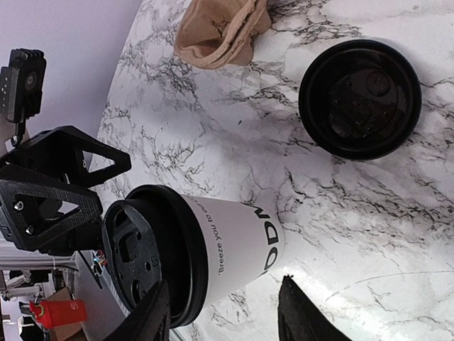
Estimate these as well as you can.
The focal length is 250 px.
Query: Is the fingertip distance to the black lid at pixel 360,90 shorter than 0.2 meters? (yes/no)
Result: Yes.
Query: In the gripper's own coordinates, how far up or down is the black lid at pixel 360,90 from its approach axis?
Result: 0.071 meters up.
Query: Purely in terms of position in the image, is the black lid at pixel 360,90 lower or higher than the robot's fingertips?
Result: Higher.
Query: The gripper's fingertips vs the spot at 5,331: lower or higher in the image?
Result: Higher.
